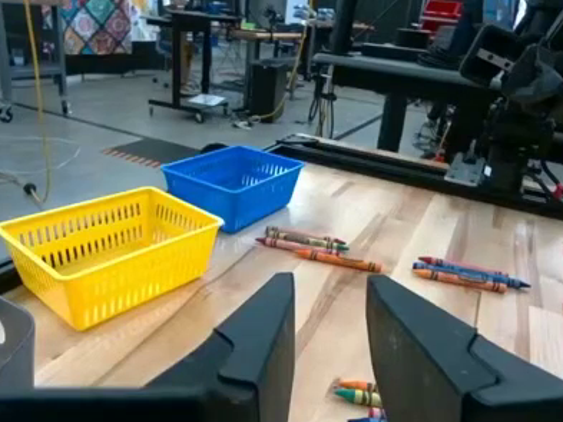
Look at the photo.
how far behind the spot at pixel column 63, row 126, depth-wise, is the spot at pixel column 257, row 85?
71 cm
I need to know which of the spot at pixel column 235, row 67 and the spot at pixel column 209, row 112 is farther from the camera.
the spot at pixel column 235, row 67
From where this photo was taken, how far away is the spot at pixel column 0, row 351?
25 cm
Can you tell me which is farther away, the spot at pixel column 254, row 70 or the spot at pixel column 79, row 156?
the spot at pixel column 254, row 70
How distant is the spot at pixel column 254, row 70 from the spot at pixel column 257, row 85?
14 cm
